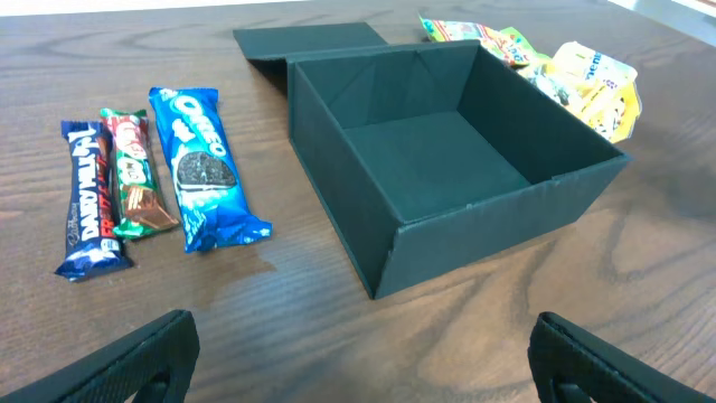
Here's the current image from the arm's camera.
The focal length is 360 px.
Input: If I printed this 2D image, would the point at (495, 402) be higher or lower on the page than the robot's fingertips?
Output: lower
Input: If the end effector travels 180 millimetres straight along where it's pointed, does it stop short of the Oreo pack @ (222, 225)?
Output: nope
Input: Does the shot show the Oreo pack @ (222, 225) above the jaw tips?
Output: yep
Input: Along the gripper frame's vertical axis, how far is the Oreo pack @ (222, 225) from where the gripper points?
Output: down: 46 millimetres
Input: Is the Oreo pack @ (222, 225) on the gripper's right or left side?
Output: left
